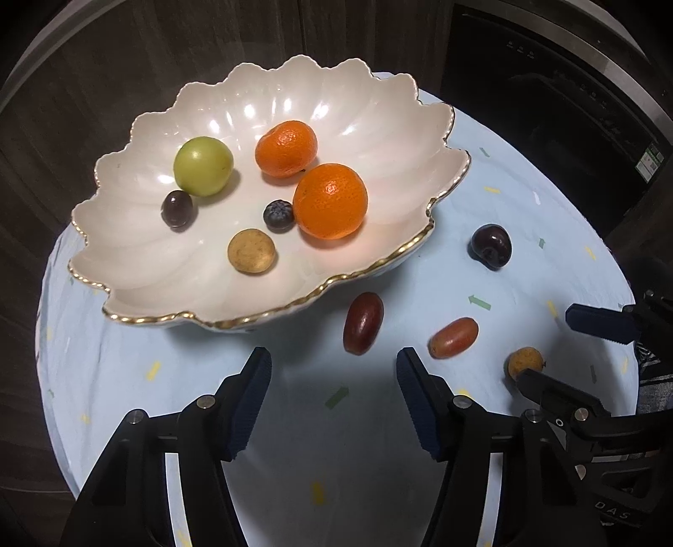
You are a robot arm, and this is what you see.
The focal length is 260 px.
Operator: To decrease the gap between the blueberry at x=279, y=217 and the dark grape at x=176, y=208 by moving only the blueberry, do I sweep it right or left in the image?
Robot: Left
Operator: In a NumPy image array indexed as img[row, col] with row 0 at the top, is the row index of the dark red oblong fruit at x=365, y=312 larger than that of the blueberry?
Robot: Yes
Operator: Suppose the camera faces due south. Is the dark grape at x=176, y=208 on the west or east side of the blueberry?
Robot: East
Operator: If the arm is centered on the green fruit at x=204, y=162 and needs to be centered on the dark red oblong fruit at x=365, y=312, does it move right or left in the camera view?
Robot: Right
